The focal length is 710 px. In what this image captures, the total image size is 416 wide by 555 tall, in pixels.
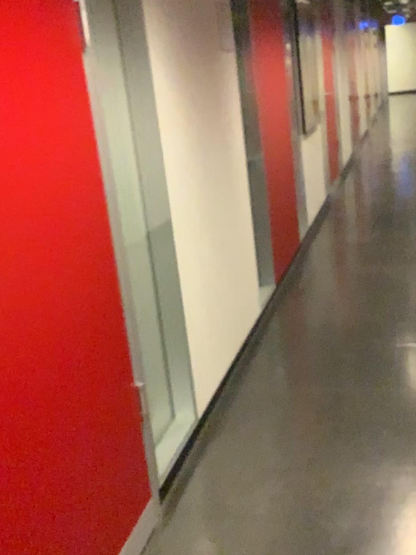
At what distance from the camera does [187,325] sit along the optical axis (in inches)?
109

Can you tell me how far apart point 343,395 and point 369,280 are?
5.11 feet

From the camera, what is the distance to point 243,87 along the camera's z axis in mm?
3918

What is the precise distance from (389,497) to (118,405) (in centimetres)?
94

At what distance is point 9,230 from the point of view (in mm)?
1588

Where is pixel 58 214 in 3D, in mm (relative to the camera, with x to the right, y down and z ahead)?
(-378, -162, 1818)

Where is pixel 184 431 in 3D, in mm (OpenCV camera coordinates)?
(-88, 586, 2731)

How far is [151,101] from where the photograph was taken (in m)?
2.51

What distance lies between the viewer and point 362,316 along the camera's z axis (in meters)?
3.91

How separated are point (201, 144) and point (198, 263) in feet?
1.72

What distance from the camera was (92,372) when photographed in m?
1.97

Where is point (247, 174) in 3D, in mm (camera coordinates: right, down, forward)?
(216, -565, 3869)

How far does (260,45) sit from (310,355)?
6.48 feet

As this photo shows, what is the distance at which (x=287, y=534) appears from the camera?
2.22 m

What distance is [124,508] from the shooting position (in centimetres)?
216

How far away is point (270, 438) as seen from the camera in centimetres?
279

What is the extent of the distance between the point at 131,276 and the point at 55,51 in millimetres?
949
